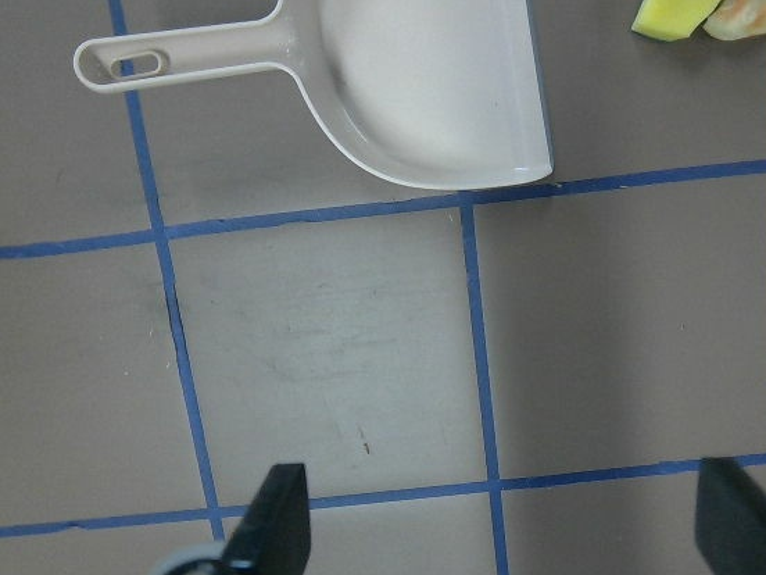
how far to the dustpan at <411, 70> from the fingertips
381 mm
